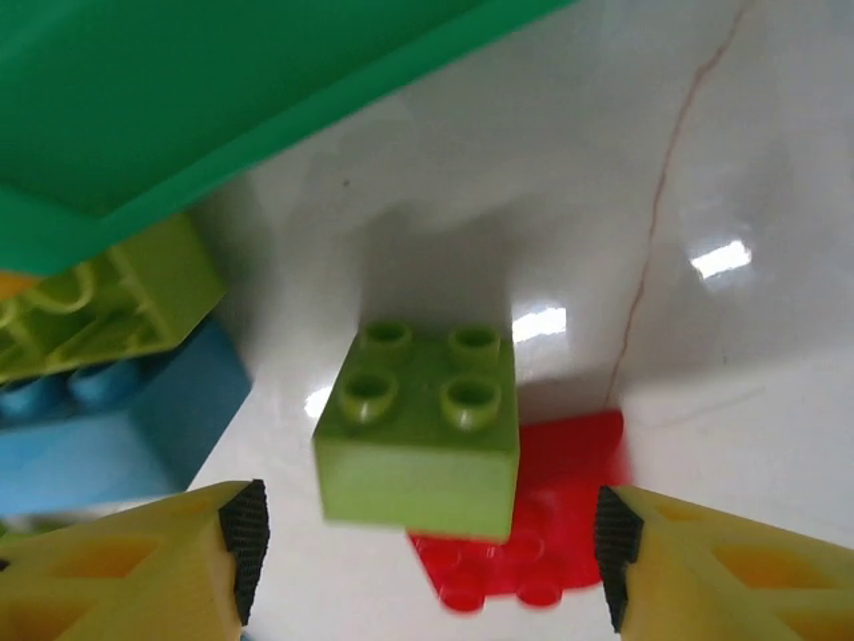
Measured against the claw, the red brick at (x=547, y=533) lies right.
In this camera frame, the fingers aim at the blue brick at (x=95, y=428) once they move up.
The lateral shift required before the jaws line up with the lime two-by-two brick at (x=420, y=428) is 0.2 cm to the left.
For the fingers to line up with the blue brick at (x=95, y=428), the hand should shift 5.4 cm to the left.
